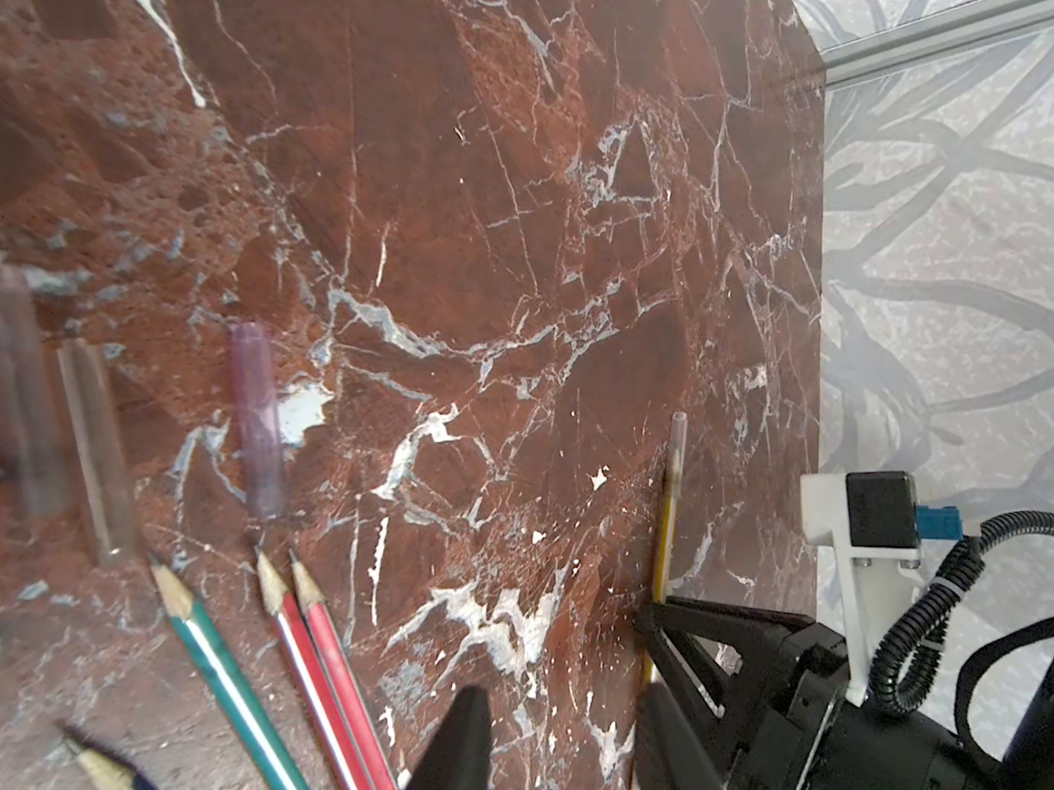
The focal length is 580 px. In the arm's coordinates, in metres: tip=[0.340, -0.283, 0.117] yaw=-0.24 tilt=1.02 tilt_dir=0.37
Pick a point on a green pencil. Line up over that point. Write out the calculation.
Green pencil: pixel (189, 620)
Where the gripper would land: (263, 597)
Error right in the picture ≈ -0.017 m
Error up in the picture ≈ -0.001 m
Picture right, in the arm's axes = (cos(yaw), sin(yaw)) = (cos(-0.24), sin(-0.24)) = (0.971, -0.238)
Picture up, in the arm's axes = (-sin(yaw), cos(yaw)) = (0.238, 0.971)
Move = error right · picture right + error up · picture up = -0.017 · (0.971, -0.238) + (-0.001) · (0.238, 0.971) = (-0.017, 0.003) m
Goal = tip + move = (0.340, -0.283) + (-0.017, 0.003) = (0.323, -0.280) m
Distance to move = √((-0.017)² + 0.003²) = 0.017 m
Lined up before the move (within 0.02 m)? 0.017 < 0.02, so yes
